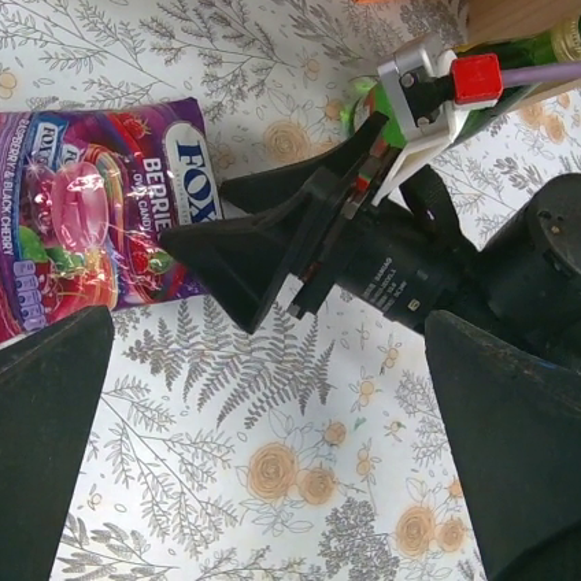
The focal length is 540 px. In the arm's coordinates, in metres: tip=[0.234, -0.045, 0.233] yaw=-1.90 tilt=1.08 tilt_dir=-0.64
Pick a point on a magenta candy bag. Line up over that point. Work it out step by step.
Magenta candy bag: at (70, 193)
Going straight down, the gripper lands at: (103, 320)
Gap right in the picture ≈ -0.027 m
Gap up in the picture ≈ 0.071 m
Picture right, in the arm's axes = (cos(yaw), sin(yaw)) = (cos(-1.90), sin(-1.90)) = (-0.323, -0.946)
Picture up, in the arm's axes = (-sin(yaw), cos(yaw)) = (0.946, -0.323)
Move = gap right · picture right + gap up · picture up = -0.027 · (-0.323, -0.946) + 0.071 · (0.946, -0.323) = (0.076, 0.003) m
New position = tip + move = (0.234, -0.045) + (0.076, 0.003) = (0.310, -0.042) m
Length of the move = √(0.076² + 0.003²) = 0.076 m
Lined up to begin with (within 0.02 m)? 0.076 ≥ 0.02, so no
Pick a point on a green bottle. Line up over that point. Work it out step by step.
Green bottle: at (578, 39)
Going straight down, the gripper lands at: (103, 320)
Gap right in the picture ≈ 0.193 m
Gap up in the picture ≈ 0.145 m
Picture right, in the arm's axes = (cos(yaw), sin(yaw)) = (cos(-1.90), sin(-1.90)) = (-0.323, -0.946)
Picture up, in the arm's axes = (-sin(yaw), cos(yaw)) = (0.946, -0.323)
Move = gap right · picture right + gap up · picture up = 0.193 · (-0.323, -0.946) + 0.145 · (0.946, -0.323) = (0.075, -0.229) m
New position = tip + move = (0.234, -0.045) + (0.075, -0.229) = (0.309, -0.274) m
Length of the move = √(0.075² + (-0.229)²) = 0.241 m
Lined up to begin with (within 0.02 m)? 0.241 ≥ 0.02, so no
